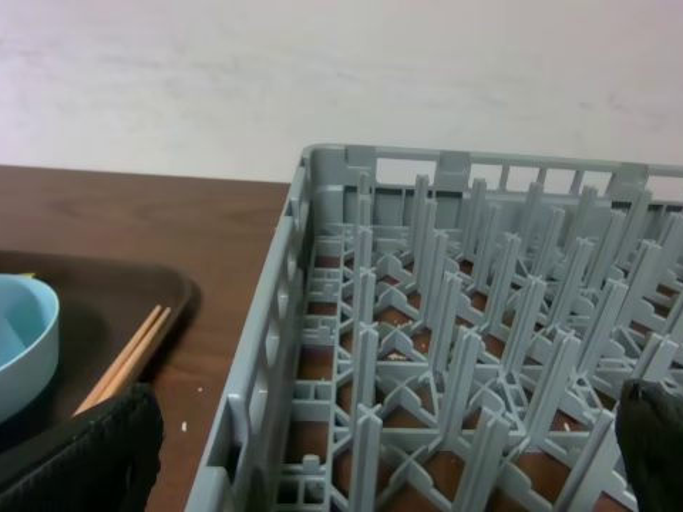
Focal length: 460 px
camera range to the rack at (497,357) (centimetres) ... 33.9
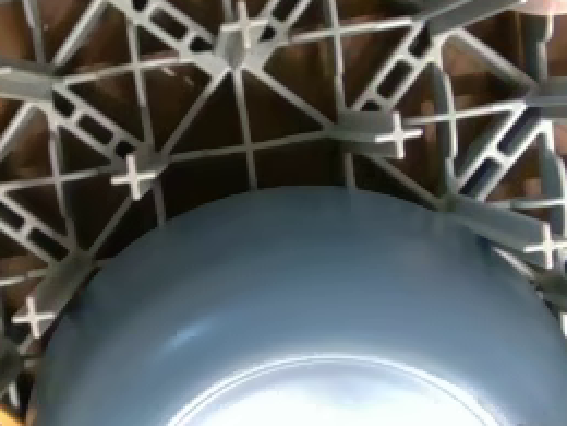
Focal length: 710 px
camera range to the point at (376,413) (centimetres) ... 20.4
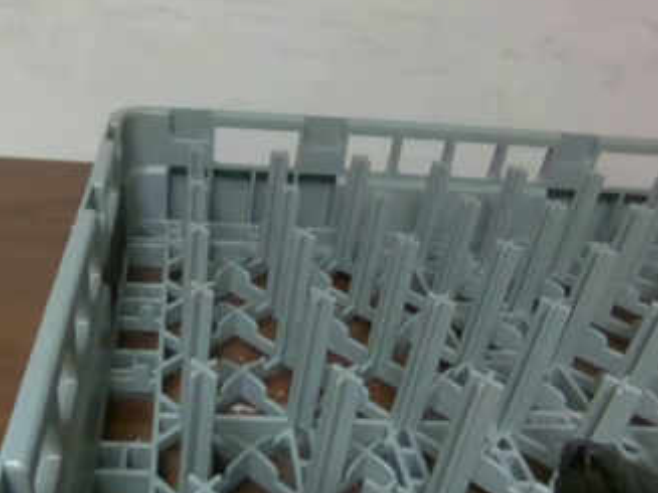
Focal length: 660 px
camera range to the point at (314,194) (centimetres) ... 47.2
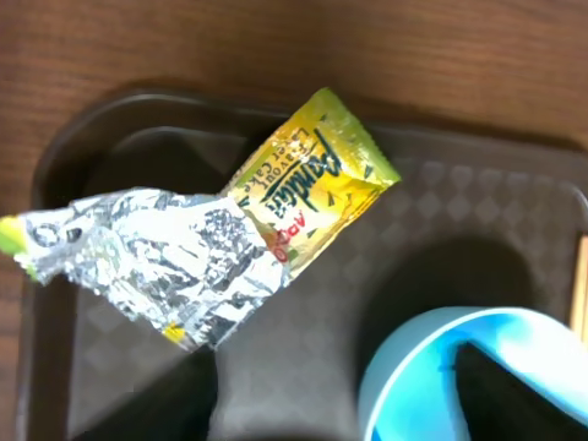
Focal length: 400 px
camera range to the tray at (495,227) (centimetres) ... 21.3
